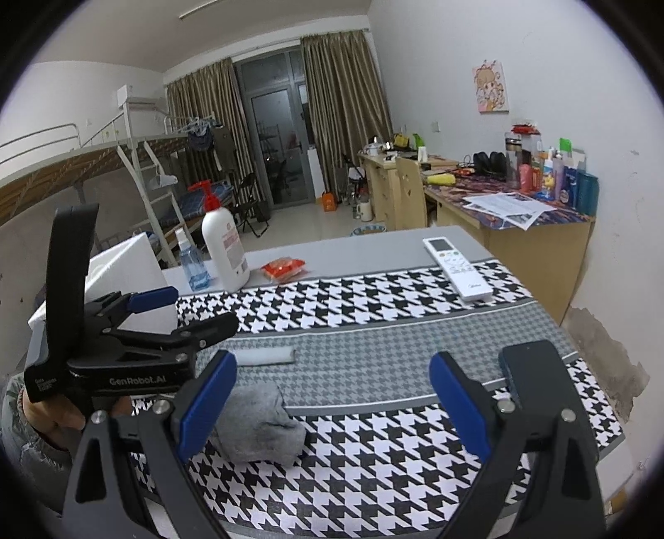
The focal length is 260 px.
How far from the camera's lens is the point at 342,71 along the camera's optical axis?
2718 mm

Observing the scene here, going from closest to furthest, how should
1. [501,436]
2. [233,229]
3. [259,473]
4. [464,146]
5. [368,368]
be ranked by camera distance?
[501,436] < [259,473] < [368,368] < [233,229] < [464,146]

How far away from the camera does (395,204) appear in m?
1.730

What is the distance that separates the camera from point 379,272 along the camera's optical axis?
412mm

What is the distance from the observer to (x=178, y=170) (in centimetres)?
332.7

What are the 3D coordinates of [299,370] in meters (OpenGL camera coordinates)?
(-0.036, -0.096, -0.264)

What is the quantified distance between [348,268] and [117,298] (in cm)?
35.0

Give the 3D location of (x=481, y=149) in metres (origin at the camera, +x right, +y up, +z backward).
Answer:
(0.916, 0.823, -1.214)

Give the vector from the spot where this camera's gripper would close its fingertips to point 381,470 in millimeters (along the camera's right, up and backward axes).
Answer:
(38, -111, -29)

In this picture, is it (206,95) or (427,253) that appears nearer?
(427,253)

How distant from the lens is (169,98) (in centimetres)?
270.0

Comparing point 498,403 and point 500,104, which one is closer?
point 498,403

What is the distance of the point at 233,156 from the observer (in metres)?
3.263

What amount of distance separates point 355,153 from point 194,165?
101.32 inches

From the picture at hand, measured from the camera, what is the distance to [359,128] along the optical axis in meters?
3.195

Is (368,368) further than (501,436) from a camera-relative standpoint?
Yes

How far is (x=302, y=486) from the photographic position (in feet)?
0.502

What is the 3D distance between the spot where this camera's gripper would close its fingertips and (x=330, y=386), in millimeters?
131

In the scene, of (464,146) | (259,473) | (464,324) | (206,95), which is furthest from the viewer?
(206,95)

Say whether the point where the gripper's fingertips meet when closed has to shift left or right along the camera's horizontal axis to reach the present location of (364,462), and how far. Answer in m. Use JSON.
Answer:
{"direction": "right", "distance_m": 0.025}

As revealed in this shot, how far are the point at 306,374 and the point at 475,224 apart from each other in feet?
1.873

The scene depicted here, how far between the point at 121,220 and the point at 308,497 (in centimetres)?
335.7

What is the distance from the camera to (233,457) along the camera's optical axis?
0.166 m

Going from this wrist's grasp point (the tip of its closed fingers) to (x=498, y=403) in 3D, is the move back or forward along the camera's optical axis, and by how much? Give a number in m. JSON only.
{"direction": "back", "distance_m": 0.062}

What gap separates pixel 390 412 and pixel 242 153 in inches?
157.43

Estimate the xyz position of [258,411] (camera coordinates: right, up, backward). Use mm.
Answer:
(-69, -121, -210)

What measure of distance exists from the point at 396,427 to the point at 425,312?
0.162 metres
